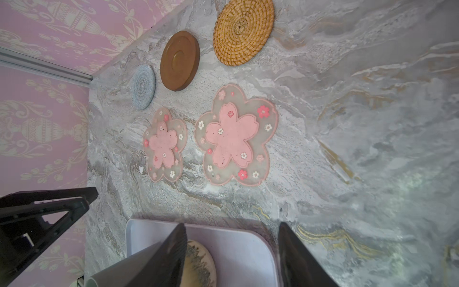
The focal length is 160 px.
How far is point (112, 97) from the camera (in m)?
0.512
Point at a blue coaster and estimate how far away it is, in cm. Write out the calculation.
Pixel: (142, 83)
Edges: (142, 64), (142, 109)
Size in the image = 109 - 64 = 45 px
Real size: about 10.7 cm
Depth = focal length * real size / size in the image = 160 * 10.7 / 45 = 38.0 cm
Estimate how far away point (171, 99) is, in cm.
34.8
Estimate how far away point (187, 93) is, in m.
0.320
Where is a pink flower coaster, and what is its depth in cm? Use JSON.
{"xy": [235, 129], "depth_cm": 25.3}
